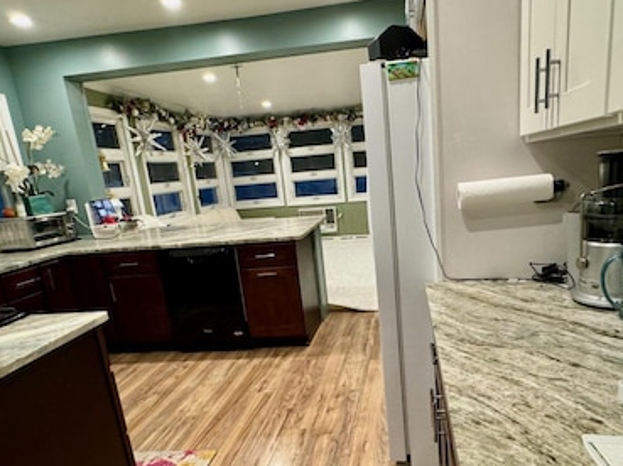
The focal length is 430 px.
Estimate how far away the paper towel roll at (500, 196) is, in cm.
149.5
